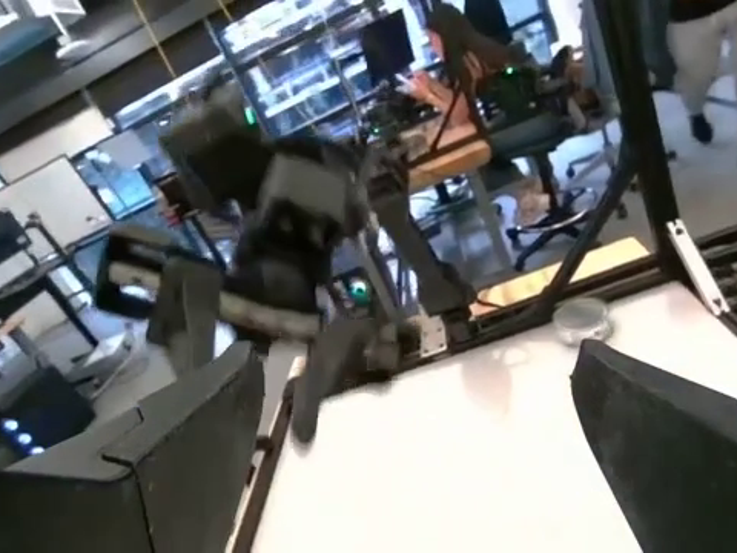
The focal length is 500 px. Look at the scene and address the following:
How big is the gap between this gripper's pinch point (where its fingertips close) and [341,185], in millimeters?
193

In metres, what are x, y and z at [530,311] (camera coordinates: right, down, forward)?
(0.280, 0.060, 0.857)

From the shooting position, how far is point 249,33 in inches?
165.90

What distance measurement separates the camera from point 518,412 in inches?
28.21

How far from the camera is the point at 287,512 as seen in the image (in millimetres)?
745

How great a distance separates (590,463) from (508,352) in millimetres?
265

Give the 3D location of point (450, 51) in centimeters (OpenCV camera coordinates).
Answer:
(37.0, -101.3, 223.6)

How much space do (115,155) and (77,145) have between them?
14.14 inches

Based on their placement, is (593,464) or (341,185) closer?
(341,185)

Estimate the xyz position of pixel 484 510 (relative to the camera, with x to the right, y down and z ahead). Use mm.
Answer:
(143, 289, 605)

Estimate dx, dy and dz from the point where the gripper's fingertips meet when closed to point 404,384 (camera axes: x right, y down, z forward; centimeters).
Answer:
(5.4, 17.4, 78.1)

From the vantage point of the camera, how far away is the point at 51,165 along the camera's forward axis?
4543 mm

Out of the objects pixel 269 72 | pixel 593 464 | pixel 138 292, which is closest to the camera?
pixel 138 292

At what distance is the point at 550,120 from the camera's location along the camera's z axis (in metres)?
2.15

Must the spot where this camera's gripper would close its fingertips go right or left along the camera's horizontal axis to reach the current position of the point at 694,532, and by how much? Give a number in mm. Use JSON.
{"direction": "right", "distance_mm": 36}

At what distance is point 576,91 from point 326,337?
230.7 centimetres

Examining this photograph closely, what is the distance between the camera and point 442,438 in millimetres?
738

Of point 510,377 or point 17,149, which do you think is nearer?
point 510,377

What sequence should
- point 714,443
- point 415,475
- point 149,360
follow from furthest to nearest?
point 149,360 → point 415,475 → point 714,443

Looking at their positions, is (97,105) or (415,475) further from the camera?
(97,105)

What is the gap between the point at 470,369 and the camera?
84.4cm

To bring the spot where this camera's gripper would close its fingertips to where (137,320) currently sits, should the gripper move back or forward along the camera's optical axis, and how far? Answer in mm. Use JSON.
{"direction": "forward", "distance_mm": 177}

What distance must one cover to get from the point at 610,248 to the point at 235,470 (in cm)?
99.2

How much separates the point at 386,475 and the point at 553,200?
225.2cm

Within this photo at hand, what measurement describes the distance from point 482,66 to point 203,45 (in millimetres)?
3057

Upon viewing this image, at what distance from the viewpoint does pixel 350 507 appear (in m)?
0.70

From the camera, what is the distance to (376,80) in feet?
10.30
